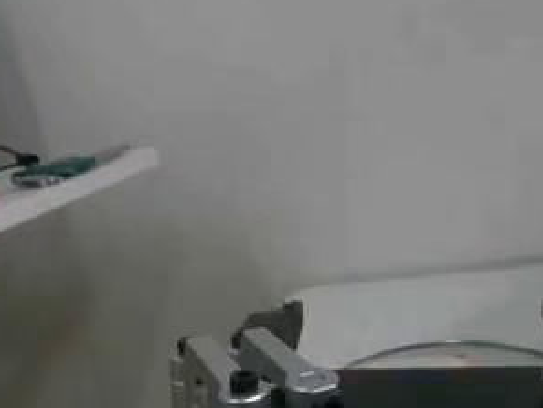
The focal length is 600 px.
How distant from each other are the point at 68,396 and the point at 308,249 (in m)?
0.441

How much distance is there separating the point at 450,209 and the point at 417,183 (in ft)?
0.159

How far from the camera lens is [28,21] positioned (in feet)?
2.652

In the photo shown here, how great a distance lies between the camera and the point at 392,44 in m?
0.647

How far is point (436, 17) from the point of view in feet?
2.038

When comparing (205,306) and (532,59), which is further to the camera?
(205,306)

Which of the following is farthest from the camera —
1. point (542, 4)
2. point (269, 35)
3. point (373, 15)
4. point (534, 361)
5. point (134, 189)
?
point (134, 189)

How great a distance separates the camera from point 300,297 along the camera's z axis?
28.68 inches

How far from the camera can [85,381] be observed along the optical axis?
932 mm

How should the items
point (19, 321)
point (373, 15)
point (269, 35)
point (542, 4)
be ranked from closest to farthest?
1. point (542, 4)
2. point (373, 15)
3. point (269, 35)
4. point (19, 321)

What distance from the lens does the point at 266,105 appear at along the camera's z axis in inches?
28.42

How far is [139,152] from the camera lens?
638mm

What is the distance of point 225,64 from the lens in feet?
2.383

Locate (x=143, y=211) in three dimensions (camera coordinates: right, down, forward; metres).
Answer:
(-0.159, 0.008, 0.822)

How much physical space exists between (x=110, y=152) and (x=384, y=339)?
33.4 centimetres

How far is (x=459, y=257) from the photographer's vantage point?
686 millimetres

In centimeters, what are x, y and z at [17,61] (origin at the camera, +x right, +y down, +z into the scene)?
(-31.6, -18.3, 83.0)

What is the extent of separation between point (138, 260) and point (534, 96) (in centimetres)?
54.6

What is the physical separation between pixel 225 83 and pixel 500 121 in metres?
0.325

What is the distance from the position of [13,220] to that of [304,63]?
346 millimetres

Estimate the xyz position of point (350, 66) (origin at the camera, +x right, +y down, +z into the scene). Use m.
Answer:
(0.090, -0.155, 0.672)

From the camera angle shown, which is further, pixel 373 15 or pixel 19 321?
pixel 19 321

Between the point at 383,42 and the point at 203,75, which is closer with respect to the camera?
the point at 383,42
